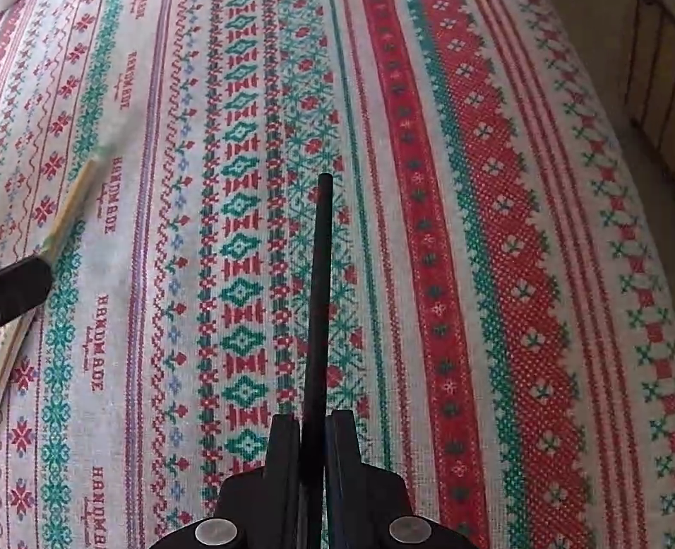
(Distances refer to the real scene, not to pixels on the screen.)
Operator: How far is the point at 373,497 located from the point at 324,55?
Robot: 18.8 centimetres
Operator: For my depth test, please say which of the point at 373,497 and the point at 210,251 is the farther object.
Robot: the point at 210,251
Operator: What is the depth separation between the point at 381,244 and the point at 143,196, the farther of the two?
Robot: 4.4 centimetres
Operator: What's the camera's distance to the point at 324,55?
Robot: 21.6 centimetres
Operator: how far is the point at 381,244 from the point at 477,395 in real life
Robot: 6.0 centimetres
